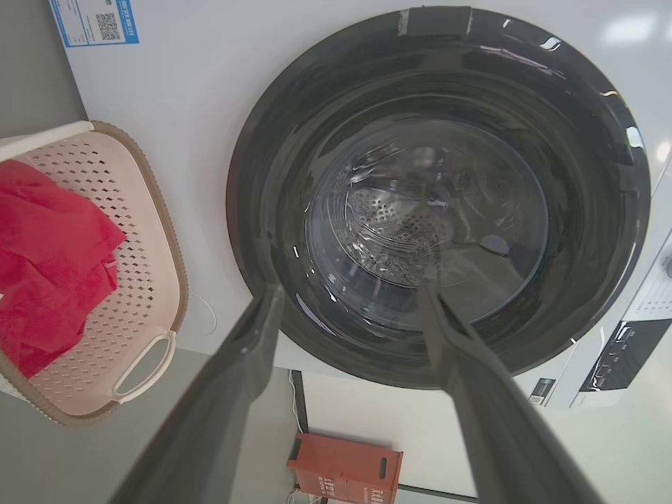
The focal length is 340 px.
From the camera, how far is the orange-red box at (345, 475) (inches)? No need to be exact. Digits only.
71
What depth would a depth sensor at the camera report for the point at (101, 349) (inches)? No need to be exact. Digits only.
19
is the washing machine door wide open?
no, the round door is closed.
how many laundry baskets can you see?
just one
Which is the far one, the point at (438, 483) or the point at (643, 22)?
point at (438, 483)
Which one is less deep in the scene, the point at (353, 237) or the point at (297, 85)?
point at (297, 85)
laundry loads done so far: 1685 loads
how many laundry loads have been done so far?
1685 loads have been done so far.
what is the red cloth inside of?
a pink laundry basket
